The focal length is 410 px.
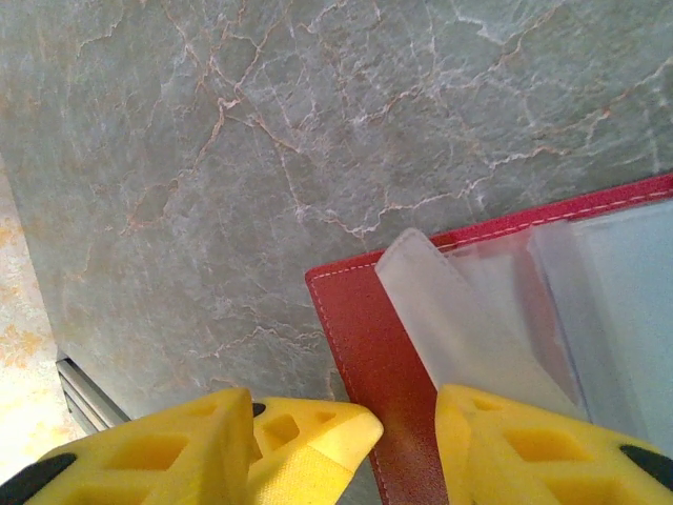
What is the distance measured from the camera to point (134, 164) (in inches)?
8.66

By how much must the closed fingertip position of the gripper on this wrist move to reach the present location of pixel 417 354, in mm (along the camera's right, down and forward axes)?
(22, -5, 24)

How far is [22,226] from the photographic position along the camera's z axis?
1.537 feet

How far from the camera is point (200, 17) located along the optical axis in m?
0.150

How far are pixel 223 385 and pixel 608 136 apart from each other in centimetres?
20.0

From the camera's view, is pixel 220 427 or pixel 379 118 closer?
pixel 220 427

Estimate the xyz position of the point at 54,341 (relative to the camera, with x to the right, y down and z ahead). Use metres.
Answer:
(-0.380, 0.122, 0.539)

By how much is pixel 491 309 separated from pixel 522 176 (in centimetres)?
3.2

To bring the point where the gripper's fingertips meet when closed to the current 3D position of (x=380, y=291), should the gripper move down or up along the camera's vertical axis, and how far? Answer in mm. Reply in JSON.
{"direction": "up", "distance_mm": 23}

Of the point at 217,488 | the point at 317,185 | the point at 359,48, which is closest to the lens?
the point at 217,488

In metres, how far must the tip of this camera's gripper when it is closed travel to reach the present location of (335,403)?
0.043

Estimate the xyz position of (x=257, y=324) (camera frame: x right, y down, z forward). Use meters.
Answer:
(-0.036, 0.032, 0.176)

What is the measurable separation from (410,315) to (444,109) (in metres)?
0.054

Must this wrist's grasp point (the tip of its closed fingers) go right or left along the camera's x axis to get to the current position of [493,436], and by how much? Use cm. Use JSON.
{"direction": "right", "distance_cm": 2.5}

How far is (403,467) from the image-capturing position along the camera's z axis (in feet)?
0.436

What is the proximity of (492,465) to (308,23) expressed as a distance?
116mm

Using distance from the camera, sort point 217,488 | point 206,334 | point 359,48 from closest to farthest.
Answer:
point 217,488, point 359,48, point 206,334

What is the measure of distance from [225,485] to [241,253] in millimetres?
106

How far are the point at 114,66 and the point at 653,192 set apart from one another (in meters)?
0.233

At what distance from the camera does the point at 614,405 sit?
8.5 cm

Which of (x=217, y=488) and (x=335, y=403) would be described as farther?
(x=335, y=403)

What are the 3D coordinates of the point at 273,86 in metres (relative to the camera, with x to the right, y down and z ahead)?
(-0.022, -0.053, 0.133)

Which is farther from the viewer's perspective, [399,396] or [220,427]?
[399,396]

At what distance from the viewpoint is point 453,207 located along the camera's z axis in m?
0.101

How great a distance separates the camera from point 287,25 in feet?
0.401

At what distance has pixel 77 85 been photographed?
0.810 ft

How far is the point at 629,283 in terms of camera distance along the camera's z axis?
0.078 meters
